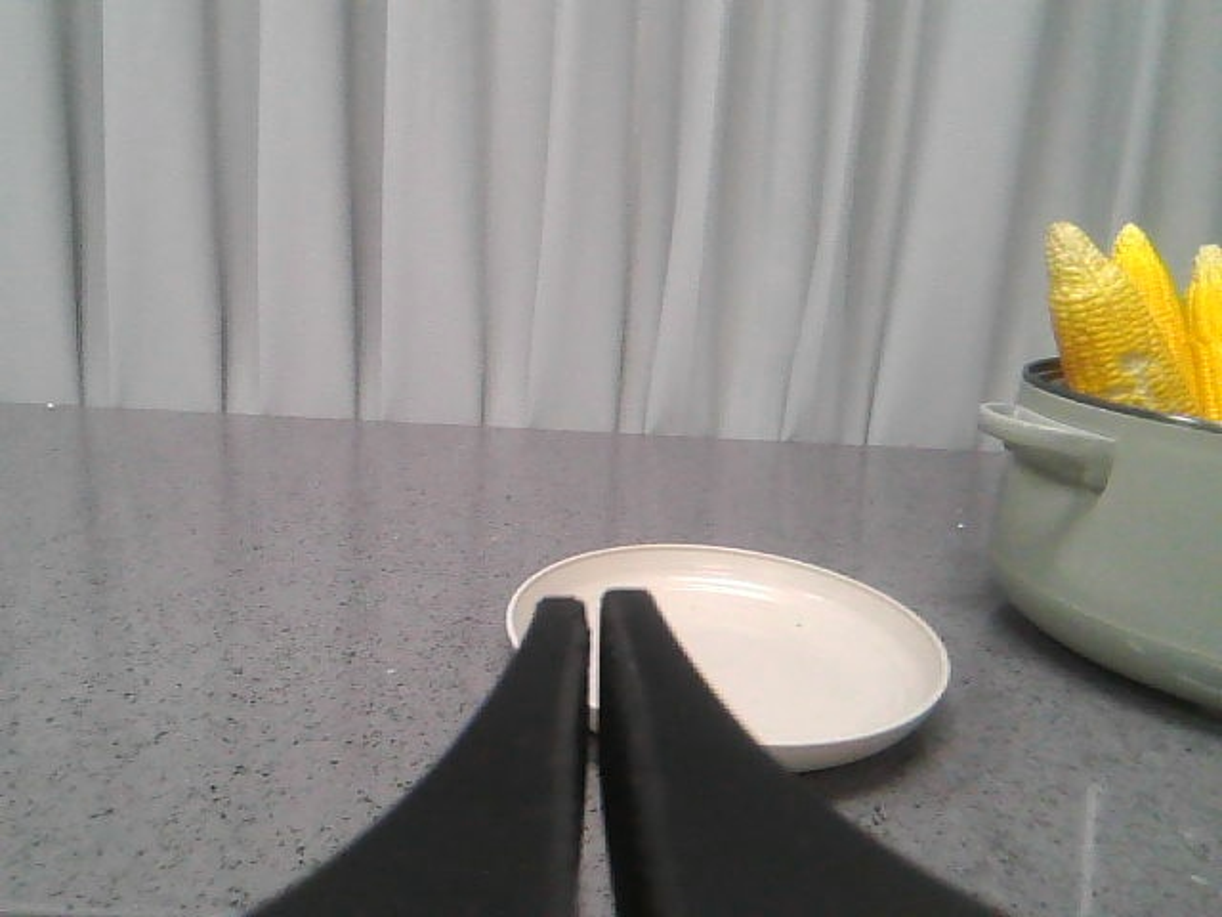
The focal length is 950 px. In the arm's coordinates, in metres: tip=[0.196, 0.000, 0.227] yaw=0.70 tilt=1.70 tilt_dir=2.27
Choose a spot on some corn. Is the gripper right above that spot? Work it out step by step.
Corn: at (1106, 321)
Where the gripper would land: below the image
Offset right in the image ~ 0.248 m
Offset up in the image ~ 0.329 m
Image right, in the arm's axes = (cos(yaw), sin(yaw)) = (cos(0.70), sin(0.70)) = (0.765, 0.644)
Image up, in the arm's axes = (-sin(yaw), cos(yaw)) = (-0.644, 0.765)
Move = offset right * image right + offset up * image up = 0.248 * (0.765, 0.644) + 0.329 * (-0.644, 0.765) = (-0.022, 0.411) m
Target = tip + move = (0.196, 0.000) + (-0.022, 0.411) = (0.174, 0.411) m
Length of the move = sqrt((-0.022)**2 + 0.411**2) = 0.412 m
Lined up (within 0.02 m)? 0.412 >= 0.02, so no
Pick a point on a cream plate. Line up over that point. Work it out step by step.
Cream plate: at (802, 660)
Where the gripper would land: below the image
Offset right in the image ~ 0.114 m
Offset up in the image ~ 0.289 m
Image right, in the arm's axes = (cos(yaw), sin(yaw)) = (cos(0.70), sin(0.70)) = (0.765, 0.644)
Image up, in the arm's axes = (-sin(yaw), cos(yaw)) = (-0.644, 0.765)
Move = offset right * image right + offset up * image up = 0.114 * (0.765, 0.644) + 0.289 * (-0.644, 0.765) = (-0.099, 0.295) m
Target = tip + move = (0.196, 0.000) + (-0.099, 0.295) = (0.097, 0.295) m
Length of the move = sqrt((-0.099)**2 + 0.295**2) = 0.311 m
Lined up before moving (within 0.02 m)? 0.311 >= 0.02, so no
